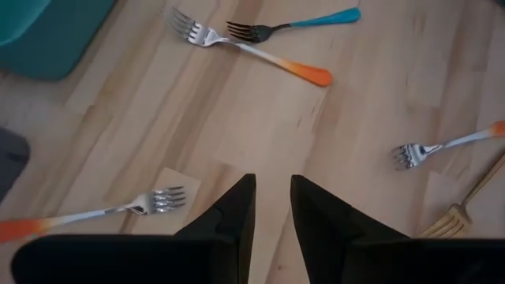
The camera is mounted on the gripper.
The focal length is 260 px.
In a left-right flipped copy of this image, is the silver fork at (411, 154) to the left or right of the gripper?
Left.

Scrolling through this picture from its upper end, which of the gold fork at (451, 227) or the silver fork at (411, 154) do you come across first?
The silver fork.

